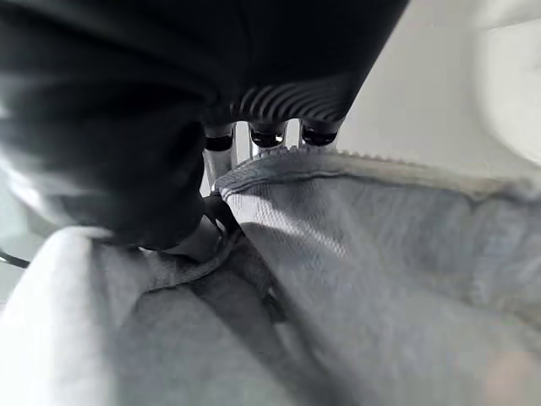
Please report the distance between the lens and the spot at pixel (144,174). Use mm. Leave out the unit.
57
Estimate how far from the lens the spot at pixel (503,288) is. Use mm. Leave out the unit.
104
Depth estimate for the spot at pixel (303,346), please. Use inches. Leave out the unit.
3.1
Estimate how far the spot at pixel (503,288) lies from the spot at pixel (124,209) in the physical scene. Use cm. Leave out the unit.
13.7
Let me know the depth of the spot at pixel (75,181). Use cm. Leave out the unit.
5.6
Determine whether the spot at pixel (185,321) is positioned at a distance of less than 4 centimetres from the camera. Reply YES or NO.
NO.
